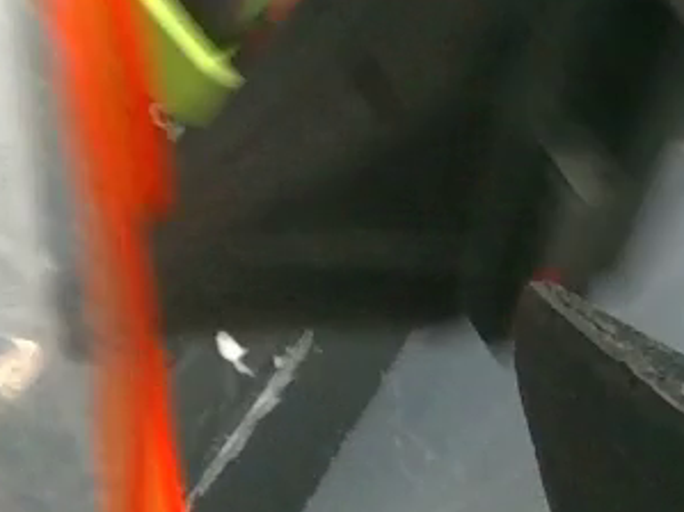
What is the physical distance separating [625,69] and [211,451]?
1.242 ft

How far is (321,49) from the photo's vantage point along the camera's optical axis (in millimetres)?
166

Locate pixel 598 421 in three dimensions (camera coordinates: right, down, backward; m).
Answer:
(0.029, 0.019, -0.119)

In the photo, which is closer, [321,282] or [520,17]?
[520,17]

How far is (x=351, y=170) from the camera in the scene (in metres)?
0.16

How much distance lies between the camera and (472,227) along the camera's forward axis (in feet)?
0.59

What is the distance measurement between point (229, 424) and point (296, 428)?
42 millimetres

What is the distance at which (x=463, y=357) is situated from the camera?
0.63 m

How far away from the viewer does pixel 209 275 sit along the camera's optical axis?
18.1 centimetres

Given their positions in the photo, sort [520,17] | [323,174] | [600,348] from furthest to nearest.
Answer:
[323,174] → [520,17] → [600,348]

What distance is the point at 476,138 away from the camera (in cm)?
16.3

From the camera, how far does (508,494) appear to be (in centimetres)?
62.7

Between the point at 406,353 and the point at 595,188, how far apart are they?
1.434ft

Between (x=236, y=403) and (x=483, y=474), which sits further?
(x=483, y=474)

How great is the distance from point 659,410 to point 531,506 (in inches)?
22.04

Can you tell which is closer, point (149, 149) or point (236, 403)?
point (149, 149)

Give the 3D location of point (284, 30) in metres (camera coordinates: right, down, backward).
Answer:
(-0.010, -0.040, -0.173)

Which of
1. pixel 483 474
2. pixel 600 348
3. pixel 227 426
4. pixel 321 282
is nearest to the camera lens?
pixel 600 348

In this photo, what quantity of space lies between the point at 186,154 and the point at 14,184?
299mm

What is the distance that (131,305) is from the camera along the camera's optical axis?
0.18m

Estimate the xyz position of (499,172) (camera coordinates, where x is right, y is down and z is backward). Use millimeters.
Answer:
(26, -14, -168)

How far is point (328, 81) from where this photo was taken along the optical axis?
0.16 m

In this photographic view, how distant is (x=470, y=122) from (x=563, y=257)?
0.03m
